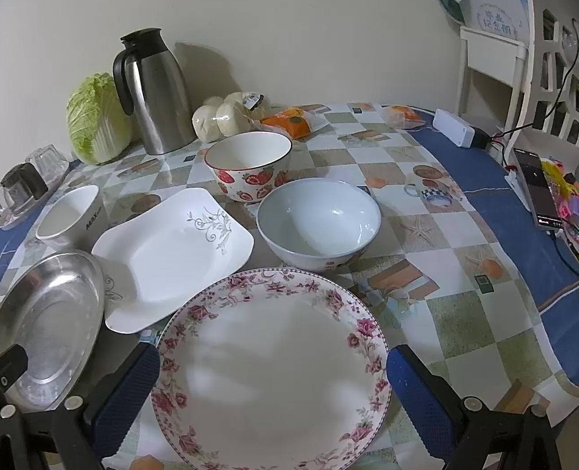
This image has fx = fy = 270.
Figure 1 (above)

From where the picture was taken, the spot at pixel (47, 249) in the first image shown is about 33.1 centimeters away.
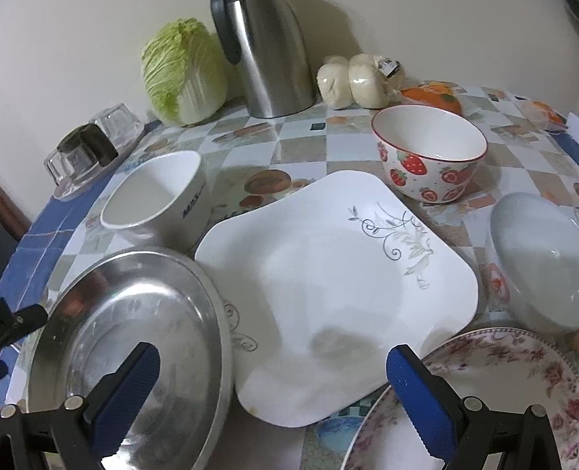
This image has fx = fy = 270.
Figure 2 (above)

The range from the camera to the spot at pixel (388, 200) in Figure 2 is 21.6 centimeters.
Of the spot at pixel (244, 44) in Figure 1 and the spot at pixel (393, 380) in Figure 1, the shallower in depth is the spot at pixel (393, 380) in Figure 1.
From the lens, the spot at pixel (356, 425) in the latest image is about 13.2 centimeters away.
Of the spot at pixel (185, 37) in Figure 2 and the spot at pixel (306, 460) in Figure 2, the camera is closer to the spot at pixel (306, 460) in Figure 2.
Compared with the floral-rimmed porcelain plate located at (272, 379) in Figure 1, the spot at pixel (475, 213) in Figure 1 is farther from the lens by 13.7 centimeters.
